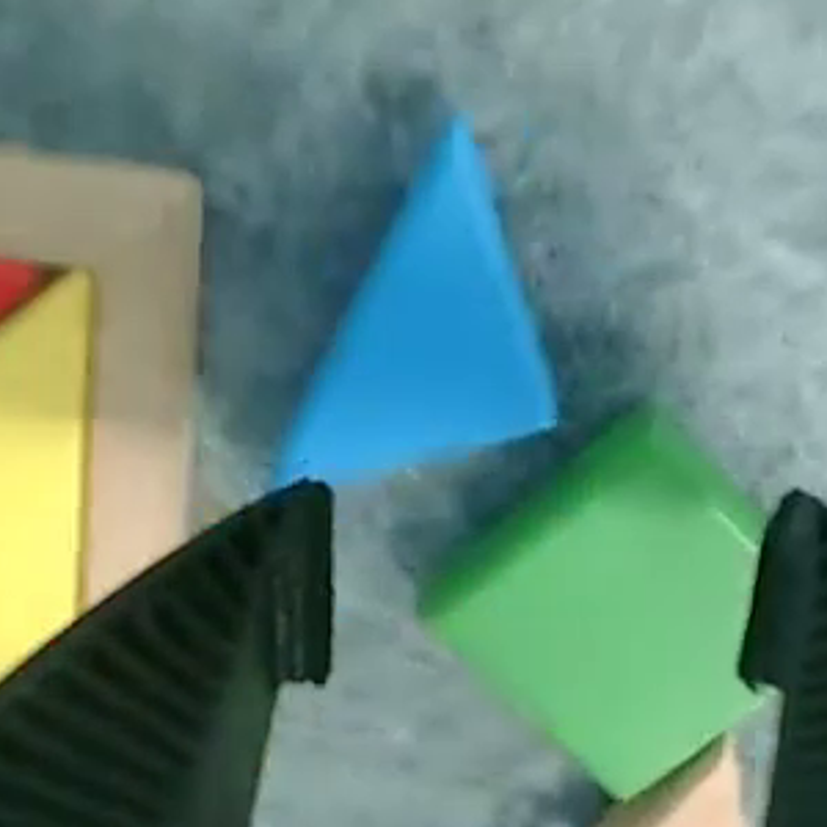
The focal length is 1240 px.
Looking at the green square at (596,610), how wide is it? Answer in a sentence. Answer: The green square at (596,610) is approximately 3.6 cm in width.
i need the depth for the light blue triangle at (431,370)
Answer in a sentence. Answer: In this image, the depth of the light blue triangle at (431,370) is roughly 12.8 cm.
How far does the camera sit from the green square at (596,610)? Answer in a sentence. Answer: The range from the camera to the green square at (596,610) is 13.7 cm.
